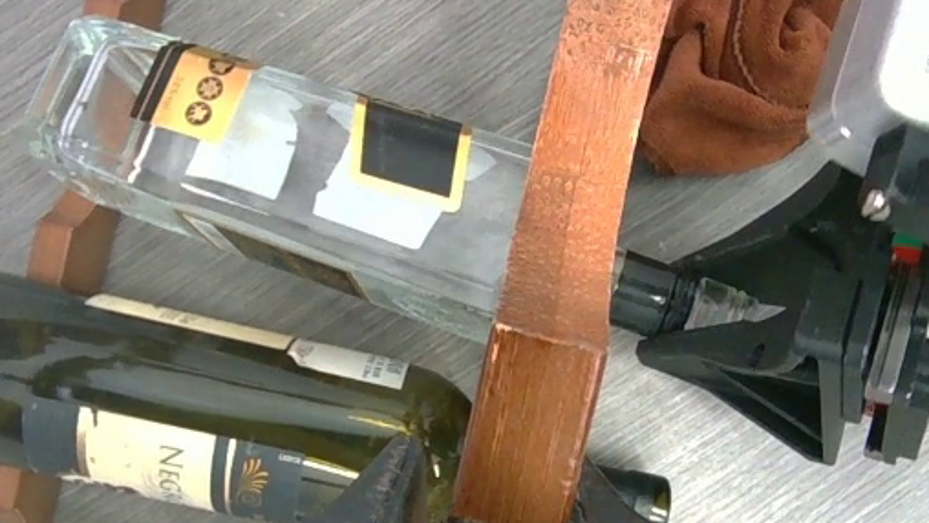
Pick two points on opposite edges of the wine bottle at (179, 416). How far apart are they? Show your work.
Real size ≈ 7.1 cm
Opposite edges: (161, 500), (201, 318)
Size in the image = √((201 − 161)² + (500 − 318)²) = 186 px
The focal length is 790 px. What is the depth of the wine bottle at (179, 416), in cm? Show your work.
Distance = focal length × real size ÷ size in the image = 790 × 7.1 ÷ 186 = 30.2 cm
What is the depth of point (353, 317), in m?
0.36
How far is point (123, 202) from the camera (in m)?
0.28
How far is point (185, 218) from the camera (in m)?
0.28
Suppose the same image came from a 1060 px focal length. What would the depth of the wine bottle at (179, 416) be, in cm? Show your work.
Distance = focal length × real size ÷ size in the image = 1060 × 7.1 ÷ 186 = 40.5 cm
